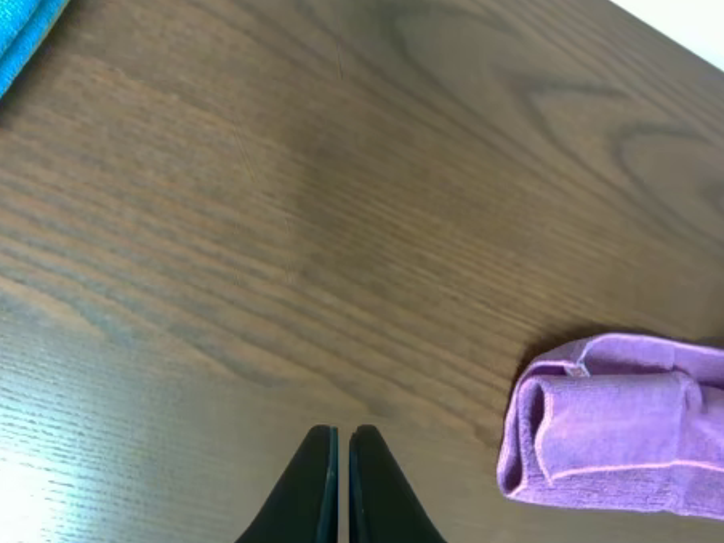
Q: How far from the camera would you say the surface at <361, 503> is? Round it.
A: 0.07 m
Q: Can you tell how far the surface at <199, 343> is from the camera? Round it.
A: 0.29 m
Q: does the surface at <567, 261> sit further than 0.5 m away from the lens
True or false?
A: False
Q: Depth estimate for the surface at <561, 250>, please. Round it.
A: 0.39 m
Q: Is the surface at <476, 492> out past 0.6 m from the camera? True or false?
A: False
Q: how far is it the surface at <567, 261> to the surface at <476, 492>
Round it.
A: 0.18 m
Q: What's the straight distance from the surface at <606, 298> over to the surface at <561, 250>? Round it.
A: 0.05 m
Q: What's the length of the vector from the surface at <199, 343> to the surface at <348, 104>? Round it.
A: 0.17 m
